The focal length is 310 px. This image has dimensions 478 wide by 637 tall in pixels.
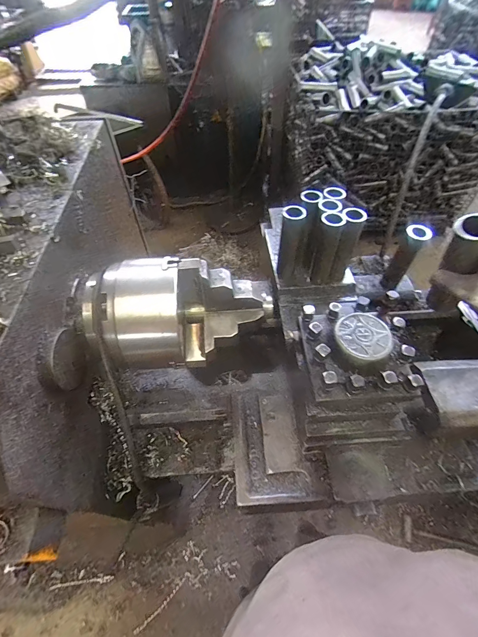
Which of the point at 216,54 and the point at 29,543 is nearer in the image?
the point at 29,543

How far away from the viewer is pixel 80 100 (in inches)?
79.55

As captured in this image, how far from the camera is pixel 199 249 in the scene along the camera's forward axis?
1637 mm

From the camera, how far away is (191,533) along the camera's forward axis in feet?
3.904

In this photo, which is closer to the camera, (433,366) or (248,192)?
(433,366)

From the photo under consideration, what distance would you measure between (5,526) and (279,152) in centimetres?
226.3

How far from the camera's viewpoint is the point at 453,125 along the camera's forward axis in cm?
149.3

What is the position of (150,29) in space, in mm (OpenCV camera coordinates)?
(-487, -1589, 1713)

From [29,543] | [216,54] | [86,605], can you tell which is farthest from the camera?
[216,54]

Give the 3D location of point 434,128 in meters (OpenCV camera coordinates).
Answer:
(0.977, -0.952, 1.561)

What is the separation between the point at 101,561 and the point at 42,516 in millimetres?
932

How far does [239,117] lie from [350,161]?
0.755 metres

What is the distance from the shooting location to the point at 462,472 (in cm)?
54.8

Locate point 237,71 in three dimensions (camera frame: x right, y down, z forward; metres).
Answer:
(-0.006, -1.410, 1.781)

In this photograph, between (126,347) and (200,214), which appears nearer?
(126,347)

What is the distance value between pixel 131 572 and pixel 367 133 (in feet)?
7.172

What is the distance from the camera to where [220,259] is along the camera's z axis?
5.115 feet

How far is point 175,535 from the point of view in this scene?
3.897 feet

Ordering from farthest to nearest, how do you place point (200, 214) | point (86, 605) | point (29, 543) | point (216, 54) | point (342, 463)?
point (200, 214)
point (216, 54)
point (86, 605)
point (342, 463)
point (29, 543)

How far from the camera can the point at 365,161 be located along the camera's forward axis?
5.526ft

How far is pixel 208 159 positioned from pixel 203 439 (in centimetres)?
207.3

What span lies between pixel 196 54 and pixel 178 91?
0.231m

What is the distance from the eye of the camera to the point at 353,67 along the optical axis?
165.7cm
